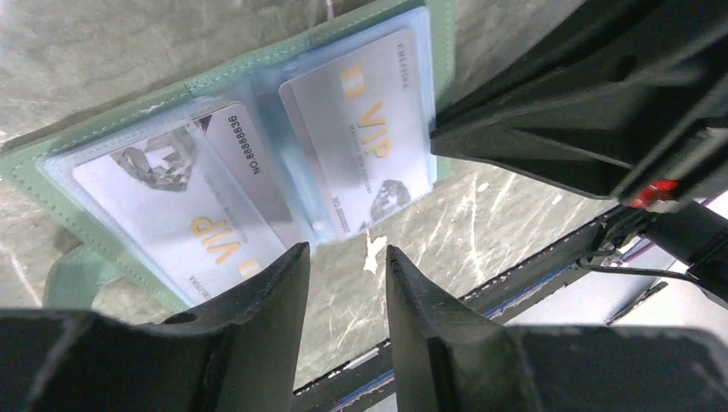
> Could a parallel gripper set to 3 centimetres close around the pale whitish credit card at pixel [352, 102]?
No.
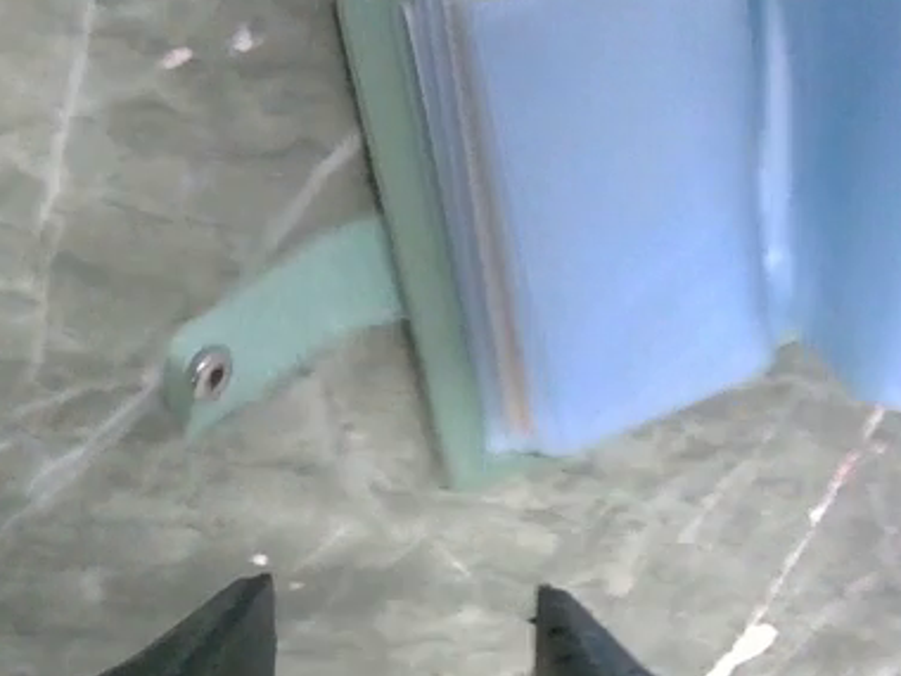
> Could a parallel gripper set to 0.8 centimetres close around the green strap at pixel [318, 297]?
No.
